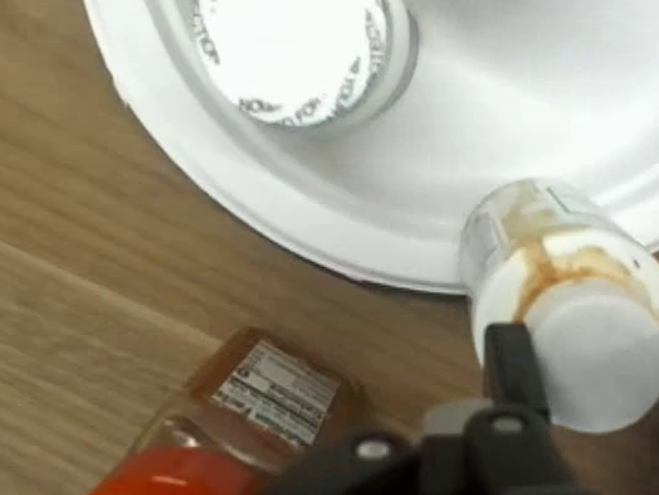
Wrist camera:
How far does point (269, 446) lie from the point of view of this shot? Answer in a sentence.
I'd say 212 millimetres.

If I drew a straight line from point (264, 409) to the bottle seen at (566, 272), how long would it be? Answer in a sentence.
That's roughly 91 millimetres.

please estimate depth for the bottle seen at (566, 272)
Answer in a sentence.
Its depth is about 171 millimetres.

Which is at less depth: point (535, 214) or point (541, 411)? Answer in a sentence.
Point (541, 411) is nearer the lens.

Distance from camera to point (313, 209) minus distance to point (302, 25): what is it? Answer in a sentence.
It's 74 millimetres farther away.

